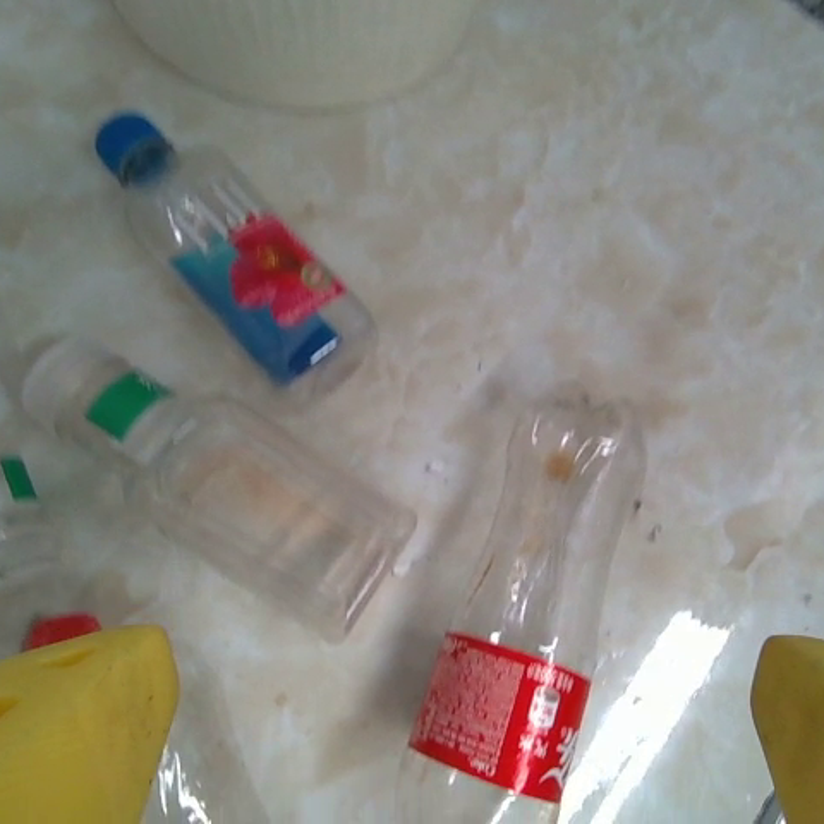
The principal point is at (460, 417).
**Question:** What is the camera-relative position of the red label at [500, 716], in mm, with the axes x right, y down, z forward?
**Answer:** (14, 106, 238)

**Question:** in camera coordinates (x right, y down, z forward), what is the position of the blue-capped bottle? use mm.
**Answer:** (-111, -86, 286)

